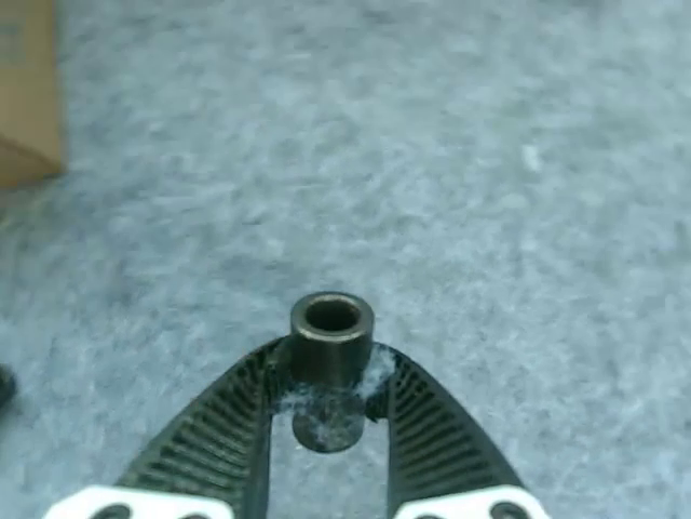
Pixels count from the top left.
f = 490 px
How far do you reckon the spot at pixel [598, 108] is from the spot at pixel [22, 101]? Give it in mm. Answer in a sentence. Going straight from the spot at pixel [598, 108] to the spot at pixel [22, 101] covers 203 mm.
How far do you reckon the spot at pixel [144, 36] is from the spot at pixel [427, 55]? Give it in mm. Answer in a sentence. Going straight from the spot at pixel [144, 36] to the spot at pixel [427, 55] covers 115 mm.
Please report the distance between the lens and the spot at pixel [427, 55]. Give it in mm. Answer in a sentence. The depth of the spot at pixel [427, 55] is 177 mm.
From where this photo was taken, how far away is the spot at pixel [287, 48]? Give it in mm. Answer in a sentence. The range from the camera to the spot at pixel [287, 48] is 187 mm.
